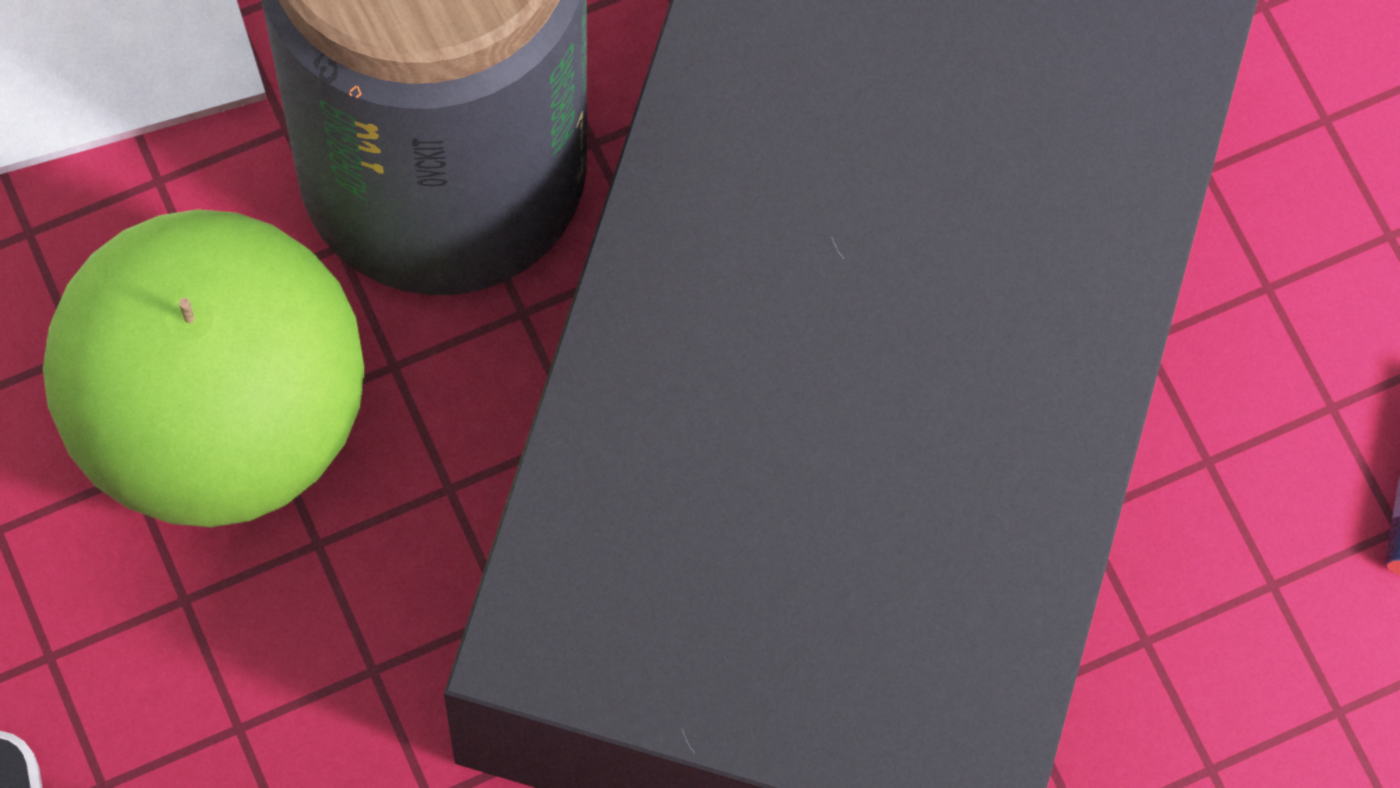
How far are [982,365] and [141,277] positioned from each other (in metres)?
0.196

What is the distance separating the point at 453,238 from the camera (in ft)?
2.854

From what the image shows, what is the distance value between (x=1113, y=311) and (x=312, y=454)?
19.0 cm

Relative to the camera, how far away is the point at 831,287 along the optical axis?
0.841 meters

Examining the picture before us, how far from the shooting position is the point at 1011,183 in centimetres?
85.0

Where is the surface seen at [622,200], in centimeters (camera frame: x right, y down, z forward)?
(-1.8, -4.5, 84.6)

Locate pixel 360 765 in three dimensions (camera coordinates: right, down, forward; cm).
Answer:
(-8.2, 9.0, 87.2)

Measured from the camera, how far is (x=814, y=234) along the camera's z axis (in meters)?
0.845

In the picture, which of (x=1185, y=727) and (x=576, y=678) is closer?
(x=576, y=678)

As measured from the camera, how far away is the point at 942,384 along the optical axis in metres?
0.834

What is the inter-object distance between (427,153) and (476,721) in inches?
5.10

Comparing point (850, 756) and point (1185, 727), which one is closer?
point (850, 756)

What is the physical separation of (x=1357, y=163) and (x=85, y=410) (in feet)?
1.086

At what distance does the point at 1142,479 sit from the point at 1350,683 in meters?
0.071

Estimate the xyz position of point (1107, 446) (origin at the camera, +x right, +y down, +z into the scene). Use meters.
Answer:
(0.093, 0.012, 0.830)

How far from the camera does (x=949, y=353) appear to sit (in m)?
0.836

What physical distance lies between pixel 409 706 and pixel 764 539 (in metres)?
0.111

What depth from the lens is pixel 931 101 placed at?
0.857 metres

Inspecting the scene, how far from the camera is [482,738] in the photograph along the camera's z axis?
2.749 feet

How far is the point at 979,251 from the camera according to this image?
84.5 cm
